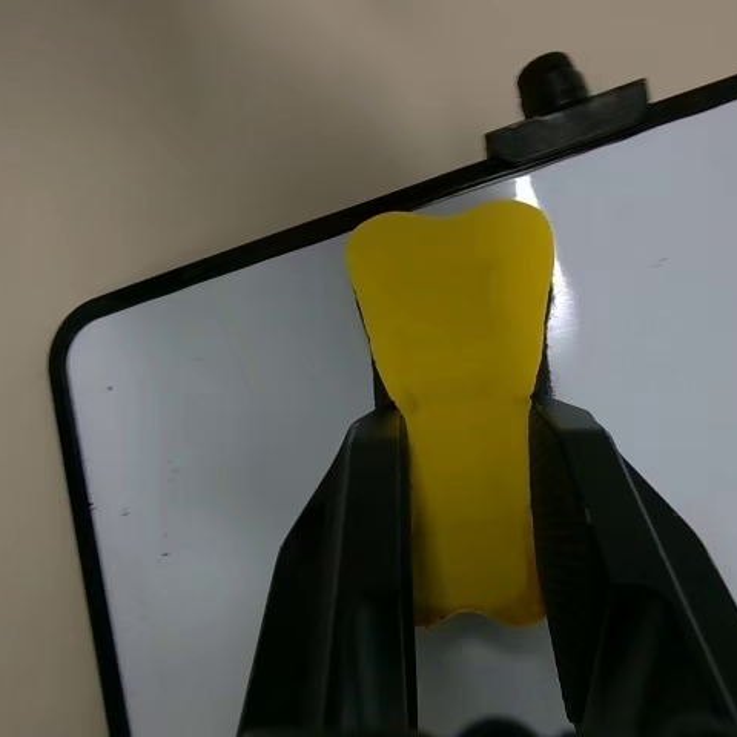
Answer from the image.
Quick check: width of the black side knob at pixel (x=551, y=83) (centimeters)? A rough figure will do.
1 cm

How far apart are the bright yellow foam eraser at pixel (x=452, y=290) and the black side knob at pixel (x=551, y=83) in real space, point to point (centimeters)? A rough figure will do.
5 cm

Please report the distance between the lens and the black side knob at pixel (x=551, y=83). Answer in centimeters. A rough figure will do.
12 cm

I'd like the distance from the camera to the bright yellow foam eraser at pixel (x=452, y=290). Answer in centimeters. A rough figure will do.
10 cm

